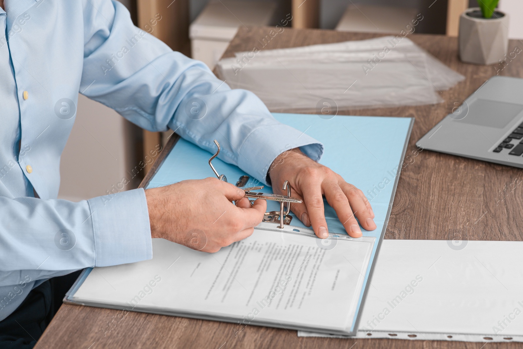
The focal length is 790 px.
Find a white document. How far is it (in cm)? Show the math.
Location: (244, 282)
Edges: (68, 294), (363, 278)
Apparent span = sqrt((363 - 68)**2 + (294 - 278)**2) = 295 px
True span ~ 25.8 cm
Distance from the camera = focal length * true span / apparent span = 790 * 25.8 / 295 = 69.1 cm
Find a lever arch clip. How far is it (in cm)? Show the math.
Location: (252, 194)
Edges: (209, 159), (291, 217)
Apparent span = sqrt((291 - 209)**2 + (217 - 159)**2) = 100 px
True span ~ 9.7 cm
Distance from the camera = focal length * true span / apparent span = 790 * 9.7 / 100 = 76.6 cm
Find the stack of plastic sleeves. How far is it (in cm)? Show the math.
Location: (342, 76)
Edges: (218, 74), (463, 78)
Apparent span = sqrt((463 - 218)**2 + (78 - 74)**2) = 245 px
True span ~ 33.2 cm
Distance from the camera = focal length * true span / apparent span = 790 * 33.2 / 245 = 107.1 cm
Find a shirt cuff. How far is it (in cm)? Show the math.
Location: (274, 147)
Edges: (238, 158), (315, 139)
Apparent span = sqrt((315 - 238)**2 + (158 - 139)**2) = 79 px
True span ~ 8.6 cm
Distance from the camera = focal length * true span / apparent span = 790 * 8.6 / 79 = 86.0 cm
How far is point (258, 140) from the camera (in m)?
0.853
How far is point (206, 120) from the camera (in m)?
0.907
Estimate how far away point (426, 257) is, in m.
0.708
